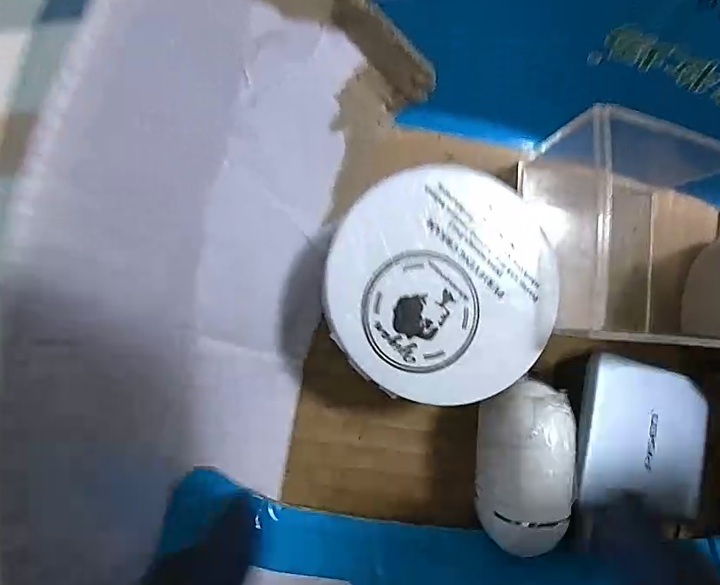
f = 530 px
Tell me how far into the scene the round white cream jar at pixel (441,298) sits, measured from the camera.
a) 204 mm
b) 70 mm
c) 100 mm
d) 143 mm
d
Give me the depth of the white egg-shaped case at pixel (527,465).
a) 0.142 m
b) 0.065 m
a
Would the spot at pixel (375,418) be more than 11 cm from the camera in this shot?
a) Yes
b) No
a
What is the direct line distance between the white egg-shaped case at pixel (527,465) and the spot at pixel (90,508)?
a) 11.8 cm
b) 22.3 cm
a
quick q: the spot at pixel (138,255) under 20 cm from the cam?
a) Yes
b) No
a
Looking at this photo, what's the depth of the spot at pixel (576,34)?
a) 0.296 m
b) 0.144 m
b
